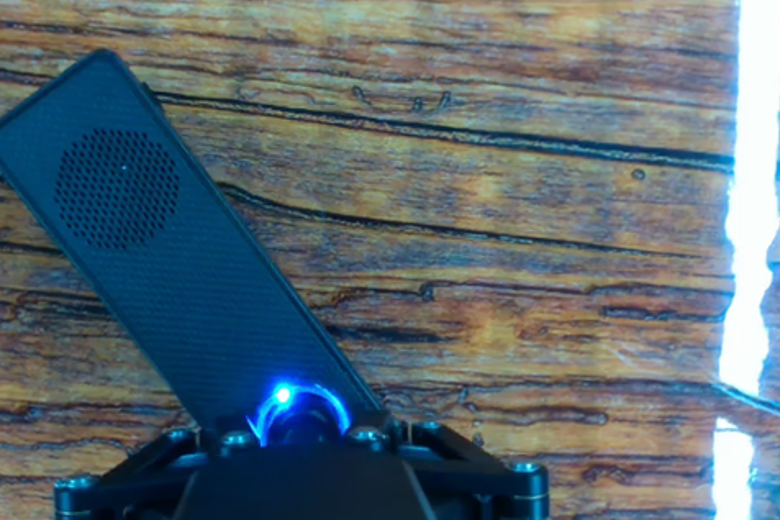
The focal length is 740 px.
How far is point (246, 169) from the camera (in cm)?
32.8
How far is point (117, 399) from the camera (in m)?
0.34
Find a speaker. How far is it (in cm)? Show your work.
Location: (87, 150)
Edges: (42, 89), (270, 392)
Size in pixels = √((270 − 42)² + (392 − 89)²) = 379 px
Real size ≈ 13.9 cm
Distance = focal length × real size ÷ size in pixels = 740 × 13.9 ÷ 379 = 27.1 cm
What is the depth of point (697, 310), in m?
0.34
